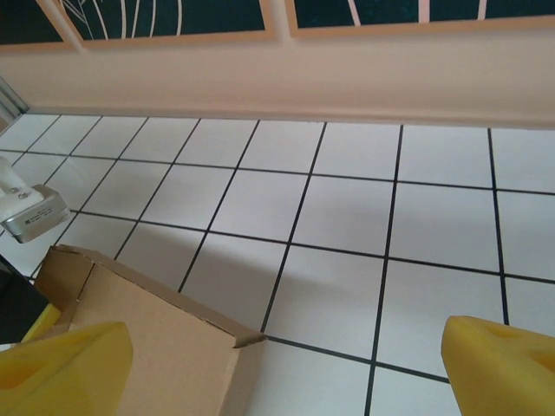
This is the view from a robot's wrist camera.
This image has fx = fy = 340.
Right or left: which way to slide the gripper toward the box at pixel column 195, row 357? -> left
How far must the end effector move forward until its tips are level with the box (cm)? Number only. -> 10.9
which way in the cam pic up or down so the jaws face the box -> down
